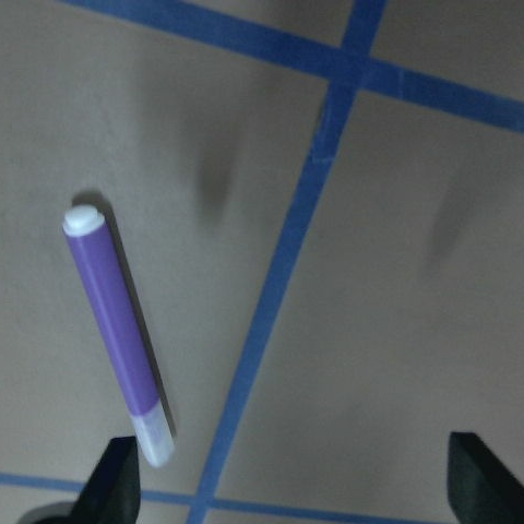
- Lining up with the purple pen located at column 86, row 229 — what's the left/right and up/down move for the gripper? Reply in plain English.
- The lateral and vertical move bringing the gripper in line with the purple pen is 0.071 m left and 0.067 m up.
- How much does the wrist need to advance for the fingertips to be even with the purple pen? Reply in plain English.
- The fingertips would come level with the purple pen after a forward move of 0.027 m.
